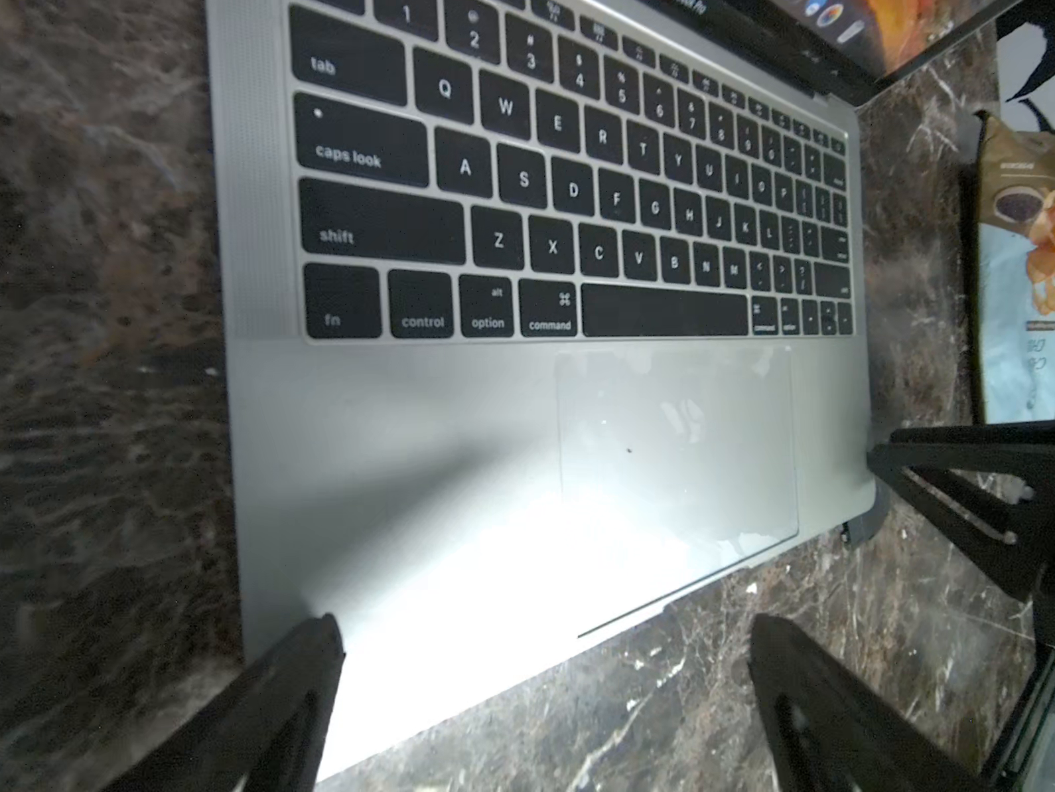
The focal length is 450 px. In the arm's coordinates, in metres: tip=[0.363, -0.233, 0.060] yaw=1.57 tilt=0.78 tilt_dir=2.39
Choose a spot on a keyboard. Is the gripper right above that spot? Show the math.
Keyboard: at (557, 187)
Where the gripper would land: (469, 580)
Gap right in the picture ≈ 0.026 m
Gap up in the picture ≈ 0.112 m
Picture right, in the arm's axes = (cos(yaw), sin(yaw)) = (cos(1.57), sin(1.57)) = (0.001, 1.000)
Picture up, in the arm's axes = (-sin(yaw), cos(yaw)) = (-1.000, 0.001)
Move = gap right * picture right + gap up * picture up = 0.026 * (0.001, 1.000) + 0.112 * (-1.000, 0.001) = (-0.112, 0.026) m
New position = tip + move = (0.363, -0.233) + (-0.112, 0.026) = (0.251, -0.207) m
Length of the move = sqrt((-0.112)^2 + 0.026^2) = 0.115 m
Lined up (within 0.02 m)? 0.115 >= 0.02, so no
